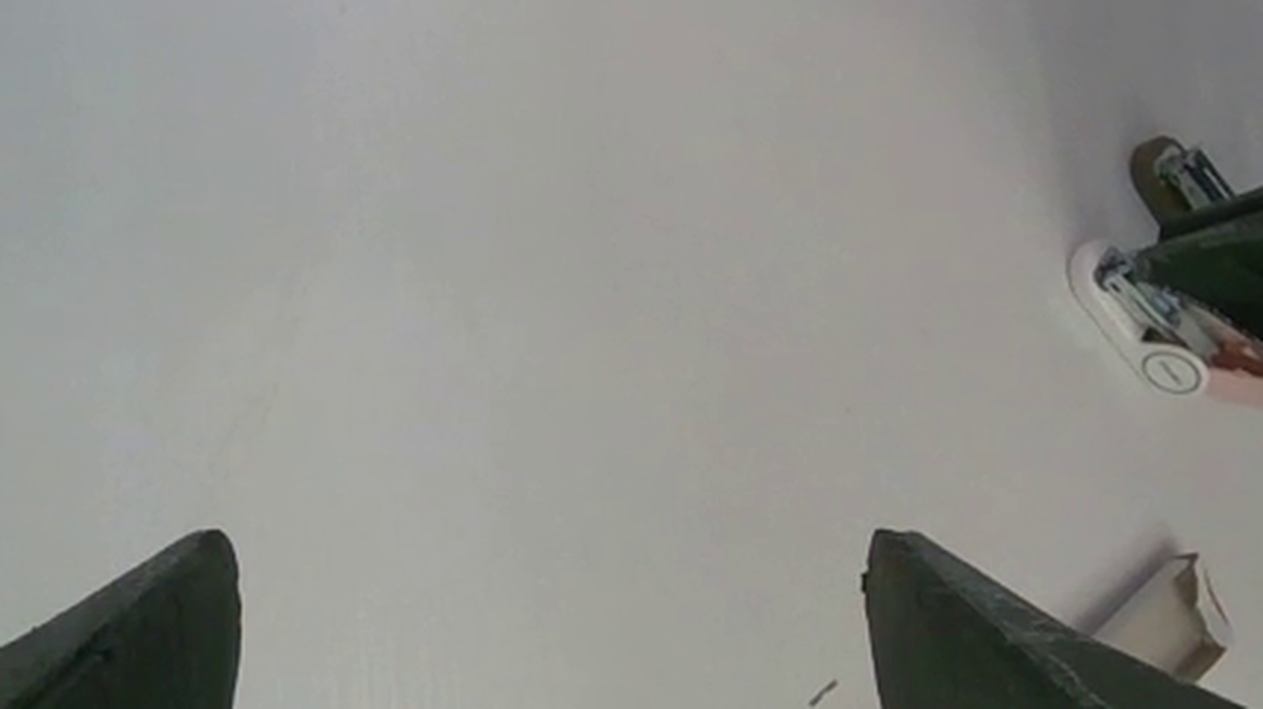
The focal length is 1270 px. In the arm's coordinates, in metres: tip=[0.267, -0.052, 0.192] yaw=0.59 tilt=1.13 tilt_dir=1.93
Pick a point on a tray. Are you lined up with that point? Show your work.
Tray: at (1170, 616)
Where the gripper would land if lowered straight down: (233, 615)
Gap right in the picture: about 0.335 m
Gap up in the picture: about 0.002 m
Picture right, in the arm's axes = (cos(yaw), sin(yaw)) = (cos(0.59), sin(0.59)) = (0.831, 0.556)
Picture up, in the arm's axes = (-sin(yaw), cos(yaw)) = (-0.556, 0.831)
Move = gap right * picture right + gap up * picture up = 0.335 * (0.831, 0.556) + 0.002 * (-0.556, 0.831) = (0.277, 0.188) m
Goal = tip + move = (0.267, -0.052) + (0.277, 0.188) = (0.544, 0.136) m
Length of the move = sqrt(0.277^2 + 0.188^2) = 0.335 m
Lined up (within 0.02 m)? 0.335 >= 0.02, so no
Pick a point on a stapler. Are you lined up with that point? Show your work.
Stapler: at (1140, 292)
Where the gripper would land if lowered straight down: (233, 615)
Gap right in the picture: about 0.316 m
Gap up in the picture: about 0.117 m
Picture right, in the arm's axes = (cos(yaw), sin(yaw)) = (cos(0.59), sin(0.59)) = (0.831, 0.556)
Picture up, in the arm's axes = (-sin(yaw), cos(yaw)) = (-0.556, 0.831)
Move = gap right * picture right + gap up * picture up = 0.316 * (0.831, 0.556) + 0.117 * (-0.556, 0.831) = (0.198, 0.273) m
Goal = tip + move = (0.267, -0.052) + (0.198, 0.273) = (0.465, 0.221) m
Length of the move = sqrt(0.198^2 + 0.273^2) = 0.337 m
Lined up (within 0.02 m)? 0.337 >= 0.02, so no
